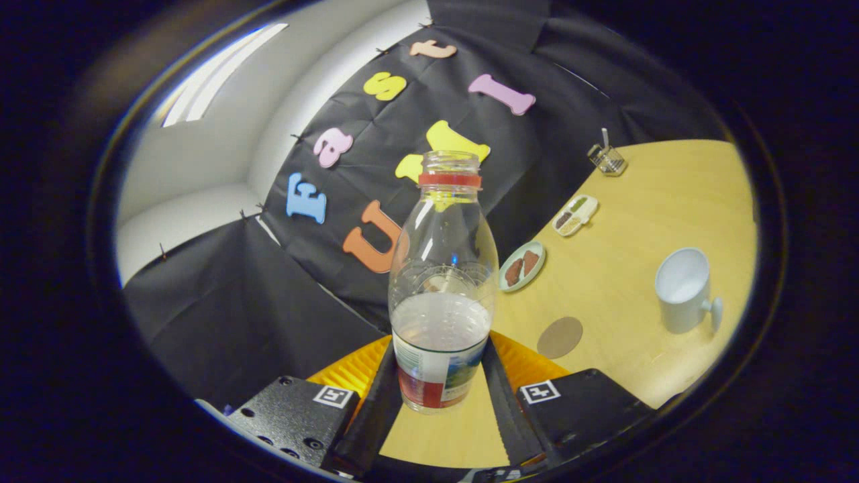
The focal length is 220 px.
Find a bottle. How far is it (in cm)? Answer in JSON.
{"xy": [443, 284], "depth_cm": 9.1}
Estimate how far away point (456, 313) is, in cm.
9.3
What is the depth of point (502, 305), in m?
0.584
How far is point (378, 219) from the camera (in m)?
0.970
